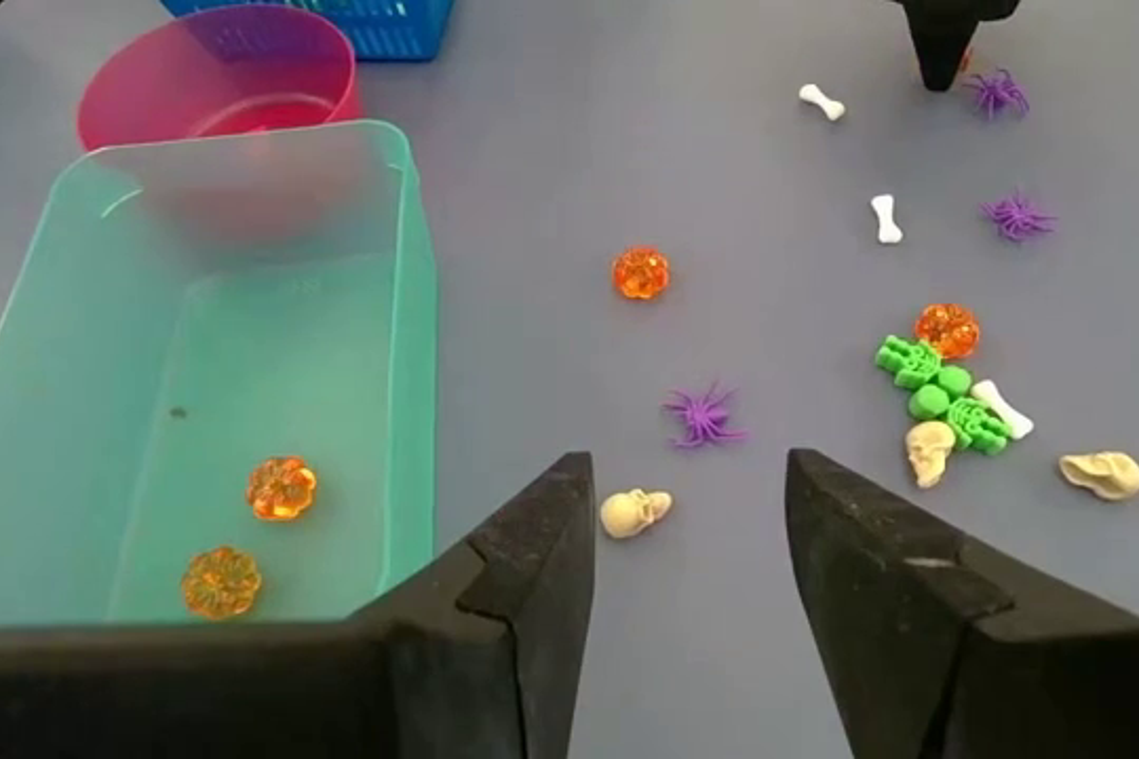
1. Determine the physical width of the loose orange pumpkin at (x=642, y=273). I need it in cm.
2.4 cm
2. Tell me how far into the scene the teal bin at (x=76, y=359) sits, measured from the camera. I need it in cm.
23.8 cm
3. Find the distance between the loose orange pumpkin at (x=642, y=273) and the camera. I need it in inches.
11.4 in
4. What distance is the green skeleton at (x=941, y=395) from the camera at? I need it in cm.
25.3 cm
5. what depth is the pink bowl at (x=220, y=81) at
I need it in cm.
34.5 cm
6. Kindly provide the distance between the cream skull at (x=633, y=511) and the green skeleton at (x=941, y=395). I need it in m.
0.122 m
